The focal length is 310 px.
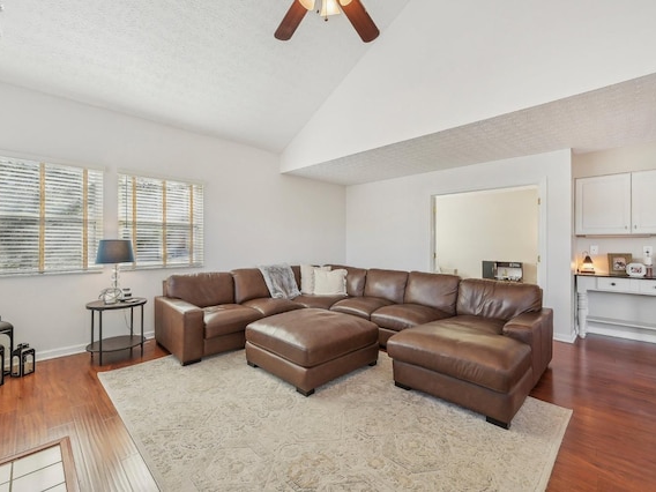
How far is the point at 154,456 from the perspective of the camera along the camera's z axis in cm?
178

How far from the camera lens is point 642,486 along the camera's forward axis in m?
1.57

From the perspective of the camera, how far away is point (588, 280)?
13.1ft

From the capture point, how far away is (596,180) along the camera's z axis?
413 centimetres

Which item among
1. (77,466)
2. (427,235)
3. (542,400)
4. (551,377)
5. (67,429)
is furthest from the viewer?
(427,235)

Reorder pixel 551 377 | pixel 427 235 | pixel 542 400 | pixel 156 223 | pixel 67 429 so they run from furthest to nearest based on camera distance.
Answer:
1. pixel 427 235
2. pixel 156 223
3. pixel 551 377
4. pixel 542 400
5. pixel 67 429

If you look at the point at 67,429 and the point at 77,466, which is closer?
the point at 77,466

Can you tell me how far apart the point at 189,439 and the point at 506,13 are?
424cm

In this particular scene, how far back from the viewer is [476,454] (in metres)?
1.80

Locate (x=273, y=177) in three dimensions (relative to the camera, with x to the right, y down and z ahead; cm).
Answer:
(-94, -118, 523)

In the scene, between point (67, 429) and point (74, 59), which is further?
point (74, 59)

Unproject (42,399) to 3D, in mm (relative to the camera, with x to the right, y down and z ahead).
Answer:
(-2268, 1214, 2433)

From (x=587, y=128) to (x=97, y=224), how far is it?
17.8 feet

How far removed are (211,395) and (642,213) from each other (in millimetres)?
5325

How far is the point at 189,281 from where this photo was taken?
3.84m

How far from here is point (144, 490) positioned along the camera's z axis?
1.55 metres

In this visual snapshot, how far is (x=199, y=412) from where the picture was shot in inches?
88.0

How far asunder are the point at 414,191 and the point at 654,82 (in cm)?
321

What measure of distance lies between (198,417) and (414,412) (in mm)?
1552

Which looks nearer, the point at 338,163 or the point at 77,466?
the point at 77,466

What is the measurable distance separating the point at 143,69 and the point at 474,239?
678cm

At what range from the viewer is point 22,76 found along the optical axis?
2955mm

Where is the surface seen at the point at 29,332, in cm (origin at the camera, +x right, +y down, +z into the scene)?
(-306, 88, 314)
